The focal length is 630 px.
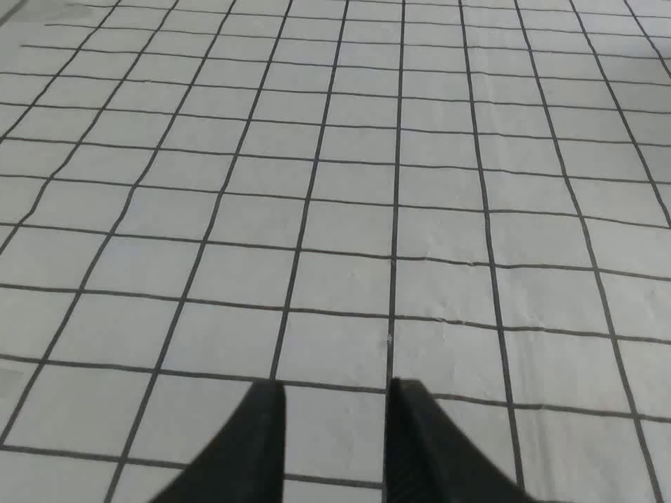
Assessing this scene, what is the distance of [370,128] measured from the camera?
0.40m

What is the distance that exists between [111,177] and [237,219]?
8.3 centimetres

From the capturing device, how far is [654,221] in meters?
0.34

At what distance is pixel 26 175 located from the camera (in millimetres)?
360

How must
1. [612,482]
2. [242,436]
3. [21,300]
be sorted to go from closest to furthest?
[242,436], [612,482], [21,300]

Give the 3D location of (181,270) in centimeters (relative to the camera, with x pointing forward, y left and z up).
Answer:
(30.9, 7.6, -0.9)

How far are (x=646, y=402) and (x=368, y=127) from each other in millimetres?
227

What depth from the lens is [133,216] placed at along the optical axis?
1.103ft

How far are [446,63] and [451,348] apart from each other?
0.864 feet

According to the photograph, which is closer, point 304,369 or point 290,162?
point 304,369

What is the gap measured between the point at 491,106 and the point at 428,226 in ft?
0.44

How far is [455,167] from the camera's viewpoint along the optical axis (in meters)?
0.38

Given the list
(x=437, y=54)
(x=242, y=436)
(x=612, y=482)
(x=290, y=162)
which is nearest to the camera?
(x=242, y=436)

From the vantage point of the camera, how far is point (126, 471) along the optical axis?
233 mm

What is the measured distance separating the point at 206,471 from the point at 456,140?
1.126 feet

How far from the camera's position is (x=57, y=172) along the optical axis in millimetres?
362

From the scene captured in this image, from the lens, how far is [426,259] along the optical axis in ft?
1.04

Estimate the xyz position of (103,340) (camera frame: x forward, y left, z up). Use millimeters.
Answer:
(276, 103, -40)

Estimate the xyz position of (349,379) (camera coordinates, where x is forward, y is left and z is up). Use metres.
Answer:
(0.265, -0.006, -0.054)

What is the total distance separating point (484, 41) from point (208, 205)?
27.5 centimetres

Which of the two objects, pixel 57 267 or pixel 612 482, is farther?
pixel 57 267

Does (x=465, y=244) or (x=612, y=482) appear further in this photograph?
(x=465, y=244)

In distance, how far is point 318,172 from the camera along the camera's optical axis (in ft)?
1.21
